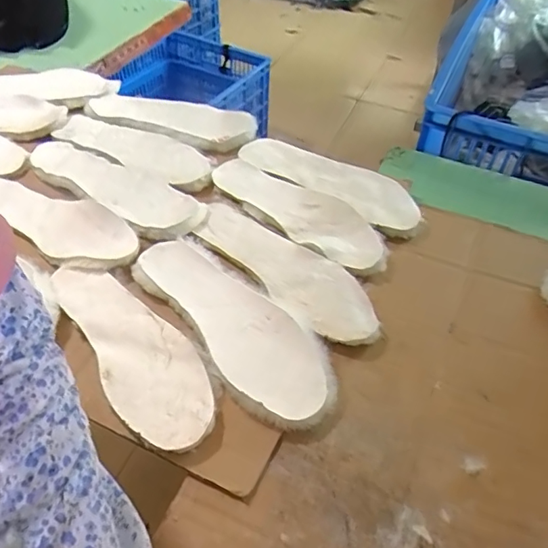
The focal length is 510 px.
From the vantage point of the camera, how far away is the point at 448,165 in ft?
2.68

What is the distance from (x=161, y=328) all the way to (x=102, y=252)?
0.13 m

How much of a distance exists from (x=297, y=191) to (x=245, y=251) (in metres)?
0.14

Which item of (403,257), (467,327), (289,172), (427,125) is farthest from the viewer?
(427,125)

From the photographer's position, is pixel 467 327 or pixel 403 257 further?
pixel 403 257

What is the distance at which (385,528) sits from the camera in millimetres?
435

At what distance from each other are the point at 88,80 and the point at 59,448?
0.74 metres

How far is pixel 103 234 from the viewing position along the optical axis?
0.64m

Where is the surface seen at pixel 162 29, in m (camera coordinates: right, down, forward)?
(-0.251, -0.551, 1.154)

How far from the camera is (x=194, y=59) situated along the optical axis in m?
1.88

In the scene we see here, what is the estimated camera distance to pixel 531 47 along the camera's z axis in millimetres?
1000

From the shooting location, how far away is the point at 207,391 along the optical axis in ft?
1.64

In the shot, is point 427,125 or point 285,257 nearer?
point 285,257

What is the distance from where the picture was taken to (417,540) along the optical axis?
1.412 feet

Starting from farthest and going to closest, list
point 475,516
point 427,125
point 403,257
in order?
point 427,125 > point 403,257 > point 475,516

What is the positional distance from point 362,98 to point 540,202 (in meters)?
1.69

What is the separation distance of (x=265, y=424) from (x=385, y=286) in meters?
0.23

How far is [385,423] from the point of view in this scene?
0.51 meters

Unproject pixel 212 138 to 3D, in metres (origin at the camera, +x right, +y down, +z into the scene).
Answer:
(-0.095, -0.210, 0.792)

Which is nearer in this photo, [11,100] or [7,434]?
[7,434]

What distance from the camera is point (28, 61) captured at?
0.96 meters

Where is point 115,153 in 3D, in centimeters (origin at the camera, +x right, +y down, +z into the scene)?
(-23.3, -17.6, 75.3)

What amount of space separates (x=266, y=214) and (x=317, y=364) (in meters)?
0.24
